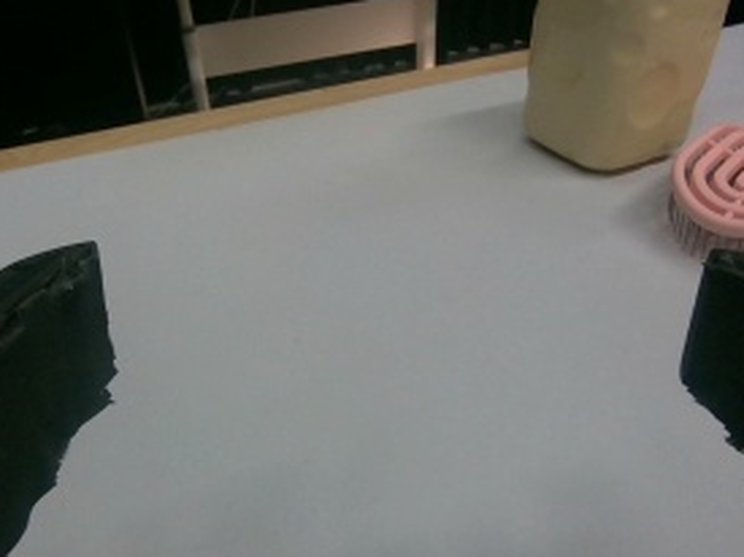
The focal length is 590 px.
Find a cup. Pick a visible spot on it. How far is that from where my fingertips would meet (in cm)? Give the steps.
Where the fingertips would meet: at (391, 285), depth ≈ 11.4 cm
Cup: at (629, 6), depth ≈ 30.1 cm
Forward = object depth − fingertip depth = 30.1 − 11.4 = 18.7 cm
Right of the fingertips ≈ 13.9 cm
Down from the fingertips ≈ -13.1 cm
Distance = √(forward² + right² + down²) = √(18.7² + 13.9² + (-13.1)²) = 26.7 cm
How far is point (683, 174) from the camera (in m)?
0.296
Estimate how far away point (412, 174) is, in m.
0.373
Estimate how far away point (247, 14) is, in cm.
189.8
